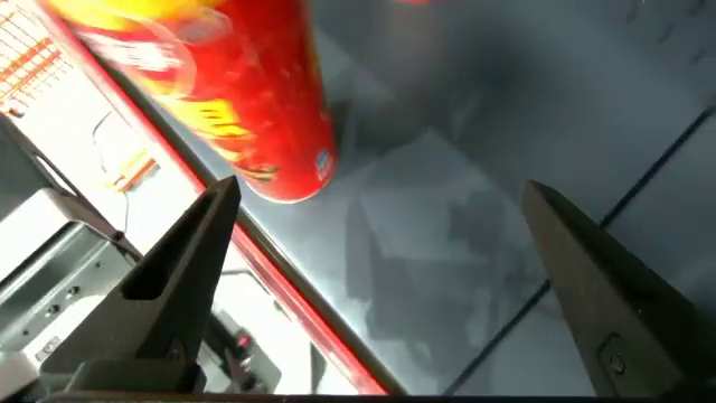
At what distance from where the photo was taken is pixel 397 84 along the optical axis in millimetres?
288

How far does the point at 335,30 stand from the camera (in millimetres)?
301

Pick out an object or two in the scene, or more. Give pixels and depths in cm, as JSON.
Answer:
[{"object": "red edge strip", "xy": [280, 280], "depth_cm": 24.7}]

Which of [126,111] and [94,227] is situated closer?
[126,111]

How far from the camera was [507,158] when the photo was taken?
0.890 feet

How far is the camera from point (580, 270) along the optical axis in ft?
0.295

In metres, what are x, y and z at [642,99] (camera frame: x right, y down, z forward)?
(0.227, -0.081, 0.286)

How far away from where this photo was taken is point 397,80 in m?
0.289

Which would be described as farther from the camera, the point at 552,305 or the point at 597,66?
the point at 597,66

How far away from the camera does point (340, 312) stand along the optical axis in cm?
24.1

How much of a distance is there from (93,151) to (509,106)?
1392mm

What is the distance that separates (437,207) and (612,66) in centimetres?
19.2

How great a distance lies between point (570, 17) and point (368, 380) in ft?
1.079

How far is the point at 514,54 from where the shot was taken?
0.970ft

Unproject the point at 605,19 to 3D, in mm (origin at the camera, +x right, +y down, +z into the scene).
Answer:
(203, -148, 293)

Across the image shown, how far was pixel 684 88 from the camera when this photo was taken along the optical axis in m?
0.281

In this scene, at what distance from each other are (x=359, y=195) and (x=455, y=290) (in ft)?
0.305

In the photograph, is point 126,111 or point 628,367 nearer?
point 628,367
